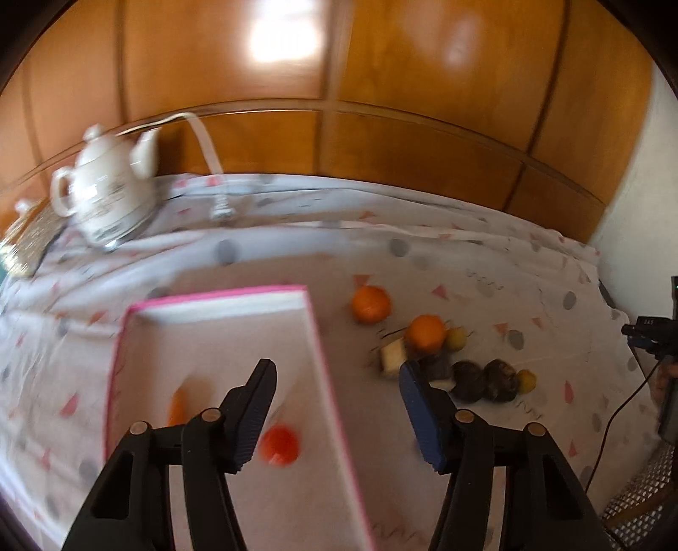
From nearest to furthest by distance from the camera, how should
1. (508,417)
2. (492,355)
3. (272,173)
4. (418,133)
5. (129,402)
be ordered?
(129,402) < (508,417) < (492,355) < (418,133) < (272,173)

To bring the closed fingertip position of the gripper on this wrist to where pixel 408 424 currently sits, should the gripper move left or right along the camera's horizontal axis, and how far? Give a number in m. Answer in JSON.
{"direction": "right", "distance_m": 0.062}

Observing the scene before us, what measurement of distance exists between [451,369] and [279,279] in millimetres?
201

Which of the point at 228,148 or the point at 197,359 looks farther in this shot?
the point at 228,148

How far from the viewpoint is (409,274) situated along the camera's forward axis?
324 millimetres

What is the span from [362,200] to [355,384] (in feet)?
0.956

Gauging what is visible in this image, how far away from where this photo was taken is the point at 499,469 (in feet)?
0.546

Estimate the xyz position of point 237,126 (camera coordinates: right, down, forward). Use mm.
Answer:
(-163, -276, 336)

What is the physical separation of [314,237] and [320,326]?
0.120m

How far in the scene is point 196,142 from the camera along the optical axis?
0.344m

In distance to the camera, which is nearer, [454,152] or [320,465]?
[320,465]

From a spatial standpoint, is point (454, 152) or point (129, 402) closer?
point (129, 402)

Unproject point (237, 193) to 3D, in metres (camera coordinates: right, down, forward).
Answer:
(-0.171, -0.175, 0.399)

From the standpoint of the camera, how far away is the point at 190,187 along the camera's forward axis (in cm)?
37.6

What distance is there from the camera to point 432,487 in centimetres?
16.0

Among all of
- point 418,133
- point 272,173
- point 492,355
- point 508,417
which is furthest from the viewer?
point 272,173

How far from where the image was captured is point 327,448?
175 mm

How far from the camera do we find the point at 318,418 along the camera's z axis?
0.191 m

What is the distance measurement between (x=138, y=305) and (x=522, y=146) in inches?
25.14

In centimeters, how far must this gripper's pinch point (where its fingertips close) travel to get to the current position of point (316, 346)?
7.7

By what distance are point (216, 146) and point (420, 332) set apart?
1.389 feet

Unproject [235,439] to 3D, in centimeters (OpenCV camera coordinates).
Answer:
(-3.0, 4.2, 6.4)

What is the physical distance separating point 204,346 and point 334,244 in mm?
198

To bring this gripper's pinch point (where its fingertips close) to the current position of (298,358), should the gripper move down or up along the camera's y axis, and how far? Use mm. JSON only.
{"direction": "down", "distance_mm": 21}

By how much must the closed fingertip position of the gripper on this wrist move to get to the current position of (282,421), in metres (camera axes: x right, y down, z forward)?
(-0.043, 0.065, 0.055)

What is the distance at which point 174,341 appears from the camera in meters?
0.214

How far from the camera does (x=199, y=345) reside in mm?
217
